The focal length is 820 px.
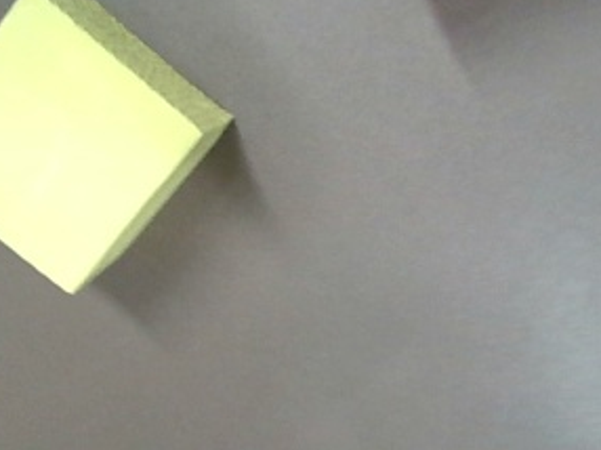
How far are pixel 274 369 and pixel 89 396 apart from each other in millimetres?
72

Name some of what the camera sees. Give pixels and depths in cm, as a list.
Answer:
- matte yellow foam cube [68,135]: 23.6 cm

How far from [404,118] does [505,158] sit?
3.8cm

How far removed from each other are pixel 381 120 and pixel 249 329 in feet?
0.295

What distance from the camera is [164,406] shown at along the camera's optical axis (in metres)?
0.311

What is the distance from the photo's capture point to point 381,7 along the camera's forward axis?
11.16 inches

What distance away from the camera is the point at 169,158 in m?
0.236

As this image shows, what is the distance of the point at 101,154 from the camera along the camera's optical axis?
0.236 m

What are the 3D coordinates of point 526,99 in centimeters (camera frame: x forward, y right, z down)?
(28.6, 7.9, -4.3)

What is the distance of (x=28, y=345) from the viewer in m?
0.310

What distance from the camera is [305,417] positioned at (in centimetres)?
30.9

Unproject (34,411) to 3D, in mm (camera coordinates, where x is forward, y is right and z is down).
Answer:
(314, -103, 72)

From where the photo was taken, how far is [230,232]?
0.298 meters

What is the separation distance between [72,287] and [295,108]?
0.099m

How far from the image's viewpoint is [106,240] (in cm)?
24.0

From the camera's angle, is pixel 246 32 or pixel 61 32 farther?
pixel 246 32

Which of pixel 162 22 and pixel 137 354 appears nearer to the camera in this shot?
pixel 162 22

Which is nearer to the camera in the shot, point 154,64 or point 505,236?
point 154,64
